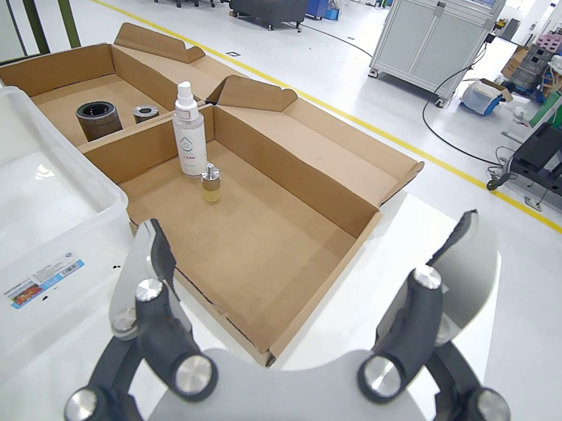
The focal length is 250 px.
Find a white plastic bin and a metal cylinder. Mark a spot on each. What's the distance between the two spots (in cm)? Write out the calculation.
White plastic bin: pixel (61, 258), depth: about 20.9 cm
Metal cylinder: pixel (98, 117), depth: about 34.5 cm
Offset in the image plane: about 18.6 cm
Depth offset = 34.5 - 20.9 = 13.6 cm
Distance = sqrt(offset in the image plane^2 + depth offset^2) = sqrt(18.6^2 + 13.6^2) = 23.0 cm
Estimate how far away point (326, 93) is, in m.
2.282
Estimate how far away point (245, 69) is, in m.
2.262
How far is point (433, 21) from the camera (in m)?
2.403
